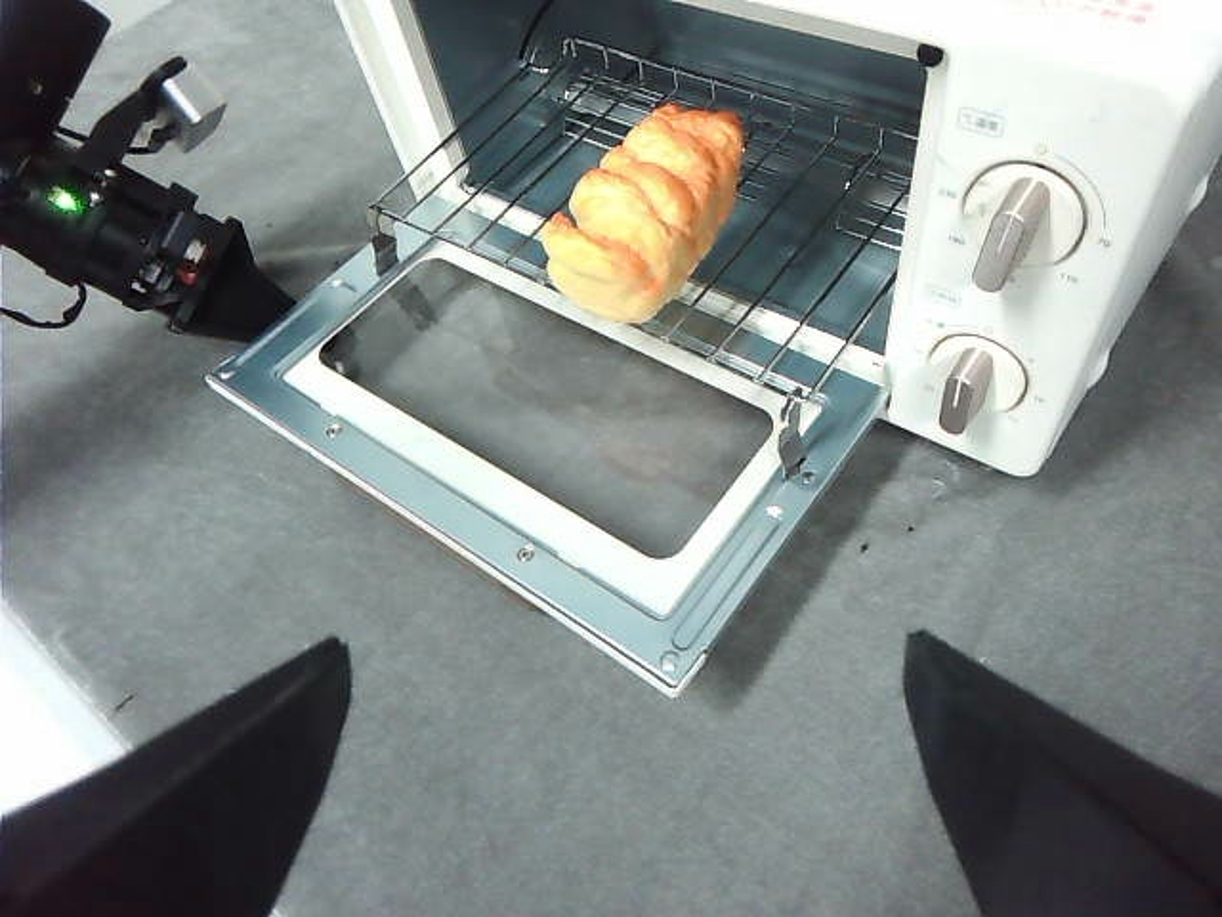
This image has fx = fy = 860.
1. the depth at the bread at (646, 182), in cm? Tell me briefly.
Relative to the camera, the bread at (646, 182) sits at a depth of 34.9 centimetres.
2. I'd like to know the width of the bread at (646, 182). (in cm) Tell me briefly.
The breadth of the bread at (646, 182) is about 5.8 centimetres.
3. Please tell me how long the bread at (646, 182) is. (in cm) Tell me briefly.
The true length of the bread at (646, 182), not its pixel size, is 10.6 centimetres.
